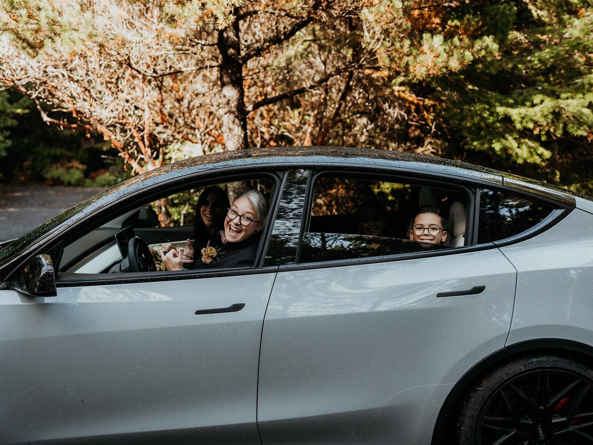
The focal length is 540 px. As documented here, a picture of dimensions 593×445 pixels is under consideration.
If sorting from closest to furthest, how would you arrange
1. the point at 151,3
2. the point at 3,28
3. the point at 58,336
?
1. the point at 58,336
2. the point at 3,28
3. the point at 151,3

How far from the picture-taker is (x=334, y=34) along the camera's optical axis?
768 cm

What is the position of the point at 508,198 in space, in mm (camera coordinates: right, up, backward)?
(985, 110, -2496)

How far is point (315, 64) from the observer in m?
8.37

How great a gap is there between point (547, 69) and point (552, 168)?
5.07 ft

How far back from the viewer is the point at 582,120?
6.47 metres

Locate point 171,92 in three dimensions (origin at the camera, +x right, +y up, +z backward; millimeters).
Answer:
(-1888, 1954, -8053)

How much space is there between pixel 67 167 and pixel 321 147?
2055cm

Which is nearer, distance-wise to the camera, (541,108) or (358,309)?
(358,309)

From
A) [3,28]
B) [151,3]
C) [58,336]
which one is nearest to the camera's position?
[58,336]

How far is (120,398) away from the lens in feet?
7.66

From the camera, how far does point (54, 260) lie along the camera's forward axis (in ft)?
7.94

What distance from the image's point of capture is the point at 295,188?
8.27 ft

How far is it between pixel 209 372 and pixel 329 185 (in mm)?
1550

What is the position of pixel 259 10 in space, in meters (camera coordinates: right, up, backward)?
(-0.41, 2.32, -5.86)

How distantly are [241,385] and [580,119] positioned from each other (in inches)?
232

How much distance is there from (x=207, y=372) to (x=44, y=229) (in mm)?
1022

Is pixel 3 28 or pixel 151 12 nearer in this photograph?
pixel 3 28

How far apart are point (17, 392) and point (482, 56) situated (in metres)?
5.60

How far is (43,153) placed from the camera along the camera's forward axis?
21143 millimetres

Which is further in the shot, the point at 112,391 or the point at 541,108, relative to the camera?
the point at 541,108

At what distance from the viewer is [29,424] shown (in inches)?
92.9

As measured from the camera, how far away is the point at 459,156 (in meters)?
8.74
